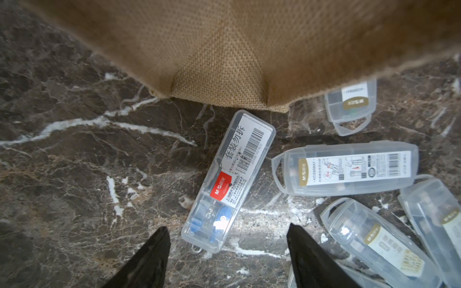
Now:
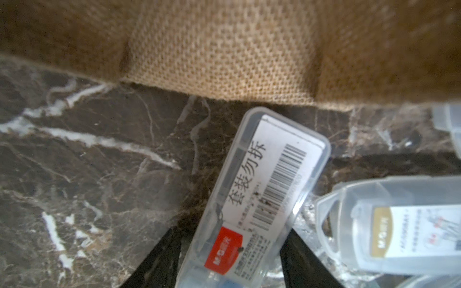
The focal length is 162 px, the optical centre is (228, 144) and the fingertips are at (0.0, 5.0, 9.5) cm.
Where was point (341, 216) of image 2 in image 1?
[284, 165]
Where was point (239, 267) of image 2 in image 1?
[229, 195]
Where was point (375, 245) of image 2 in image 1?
[301, 179]
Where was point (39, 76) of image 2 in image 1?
[117, 93]
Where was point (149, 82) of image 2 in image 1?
[183, 97]
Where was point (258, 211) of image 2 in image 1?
[240, 163]
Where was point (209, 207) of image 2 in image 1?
[214, 161]
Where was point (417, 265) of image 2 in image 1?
[322, 189]
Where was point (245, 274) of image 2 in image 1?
[232, 200]
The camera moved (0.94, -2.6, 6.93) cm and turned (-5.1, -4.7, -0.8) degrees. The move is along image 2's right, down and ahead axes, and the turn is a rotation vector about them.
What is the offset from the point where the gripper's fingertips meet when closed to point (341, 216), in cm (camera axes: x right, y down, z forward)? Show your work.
Match in image 1: (284, 165)
Lens distortion: small
With the camera's turn undone = (284, 165) rotated by (5.1, 4.7, 0.8) degrees = (299, 152)
Disparity in y = 152 − 216 = -64 px
Pixels from centre = 152 − 144 = 8 px
Depth = (focal length × move down − pixels from centre × move ahead) / disparity = (162 × (-2.6) − 8 × 6.93) / (-64) = (-421.2 − 55.44) / (-64) = -476.64 / (-64) = 7.4 cm
Right of the camera ≈ 5.2 cm
Down from the camera ≈ 3.1 cm
From the fingertips = (right, down, depth) − fingertips = (5.2, 3.1, 7.4) − (0.0, 5.0, 9.5) = (5.2, -1.9, -2.1) cm
Between the fingers? no
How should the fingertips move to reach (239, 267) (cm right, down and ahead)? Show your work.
Match in image 1: (229, 195)
Lens distortion: small
With the camera's turn undone = (229, 195) rotated by (5.1, 4.7, 0.8) degrees = (242, 180)
Disparity in y = 180 − 267 = -87 px
Pixels from centre = 180 − 144 = 36 px
Depth = (focal length × move down − pixels from centre × move ahead) / disparity = (162 × (-2.6) − 36 × 6.93) / (-87) = (-421.2 − 249.48) / (-87) = -670.68 / (-87) = 7.7 cm
Right of the camera ≈ 0.5 cm
Down from the camera ≈ 5.5 cm
From the fingertips = (right, down, depth) − fingertips = (0.5, 5.5, 7.7) − (0.0, 5.0, 9.5) = (0.5, 0.5, -1.8) cm
Between the fingers? yes
